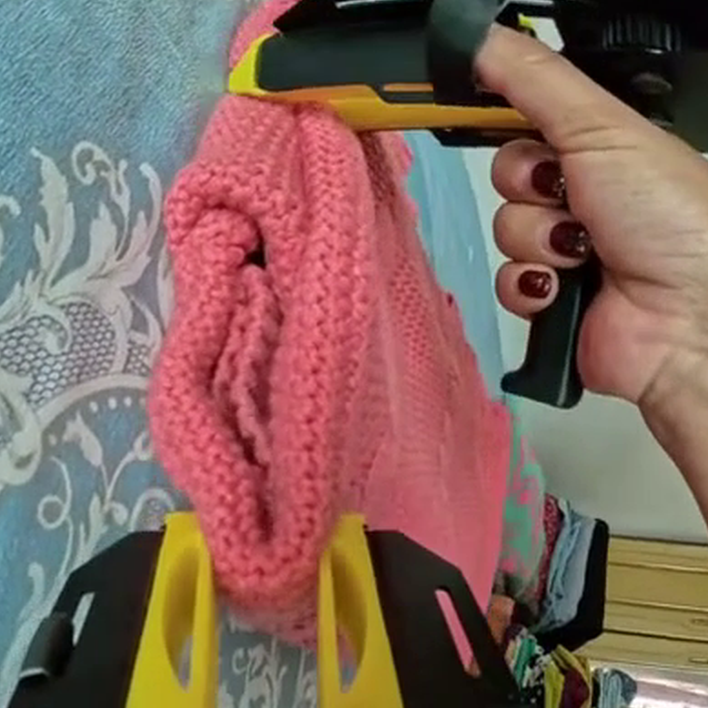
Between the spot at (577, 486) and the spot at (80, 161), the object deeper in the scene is the spot at (577, 486).
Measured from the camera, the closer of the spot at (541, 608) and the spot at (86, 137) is the spot at (86, 137).
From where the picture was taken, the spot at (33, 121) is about 132 millimetres away.
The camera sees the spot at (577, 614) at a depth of 1207 millimetres.
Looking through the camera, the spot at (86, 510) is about 133 millimetres away.
